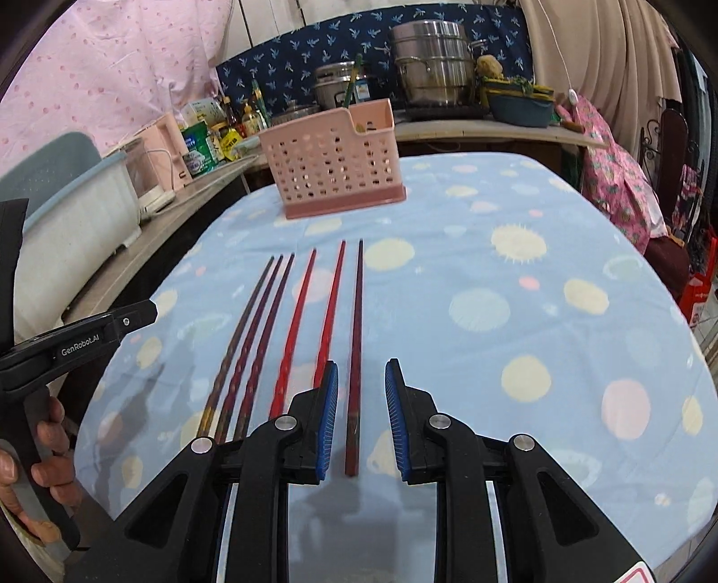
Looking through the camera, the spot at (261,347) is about 225 mm away.
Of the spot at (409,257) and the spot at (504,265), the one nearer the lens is the spot at (504,265).
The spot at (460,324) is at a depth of 200 mm.
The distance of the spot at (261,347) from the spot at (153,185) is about 684 mm.
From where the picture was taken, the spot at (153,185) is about 555 mm away.
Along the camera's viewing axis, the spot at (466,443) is 65 mm out.
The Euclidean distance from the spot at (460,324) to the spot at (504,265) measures 85 mm.
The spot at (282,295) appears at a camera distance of 271 mm.
